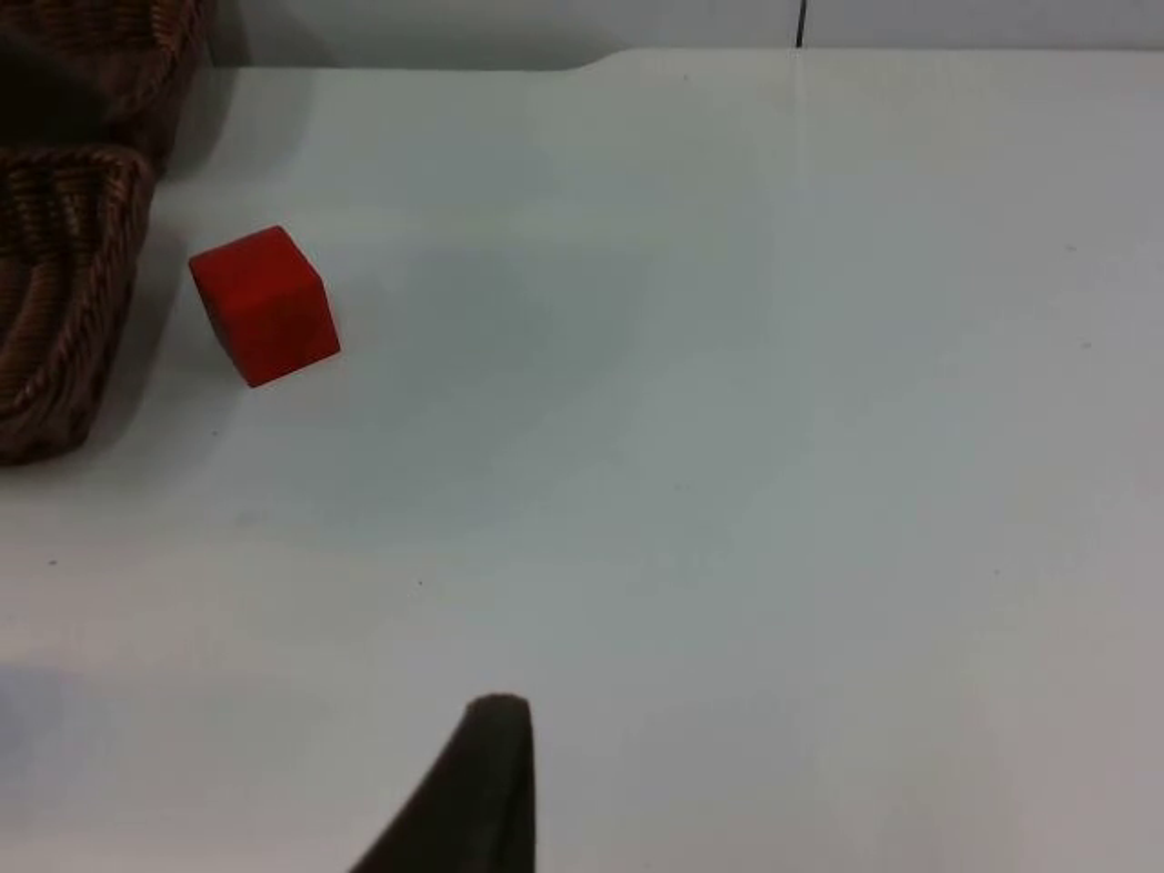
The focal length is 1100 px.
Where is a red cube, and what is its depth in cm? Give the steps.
Pixel: (266, 306)
Opposite edges: (240, 238), (295, 371)
Size in pixels = √((295 - 240)² + (371 - 238)²) = 144 px
Physical size ≈ 6.8 cm
Depth = focal length × physical size / size in pixels = 1100 × 6.8 / 144 = 51.9 cm
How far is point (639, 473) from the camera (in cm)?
50.5
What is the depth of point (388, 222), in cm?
62.7
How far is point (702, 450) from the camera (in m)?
0.513
